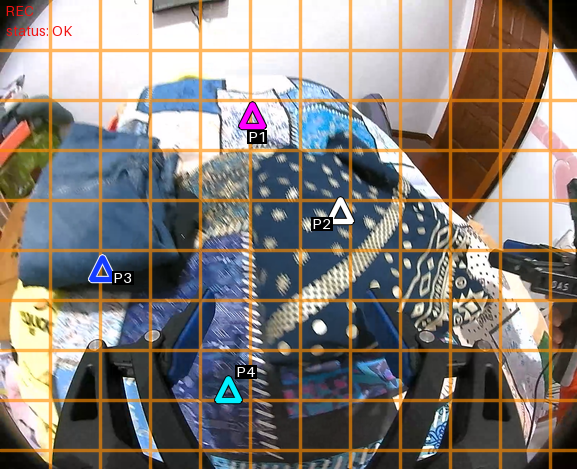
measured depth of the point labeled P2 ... 18.9 centimetres
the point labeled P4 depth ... 14.6 centimetres
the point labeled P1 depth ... 48.6 centimetres
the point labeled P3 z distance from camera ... 16.1 centimetres
